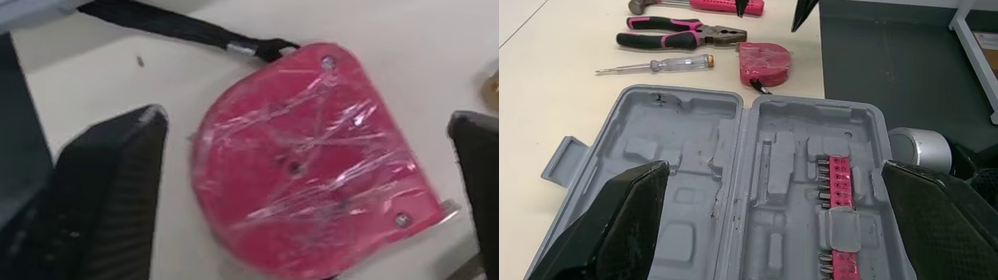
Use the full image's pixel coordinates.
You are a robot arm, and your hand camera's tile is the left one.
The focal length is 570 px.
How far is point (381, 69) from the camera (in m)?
0.167
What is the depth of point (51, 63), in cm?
16.2
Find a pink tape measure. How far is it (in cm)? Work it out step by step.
Pixel: (311, 161)
Edges: (190, 156), (357, 59)
Size in the image = √((357 − 190)² + (156 − 59)²) = 193 px
Actual size ≈ 5.1 cm
Distance = focal length × actual size / size in the image = 570 × 5.1 / 193 = 15.1 cm
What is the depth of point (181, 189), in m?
0.162
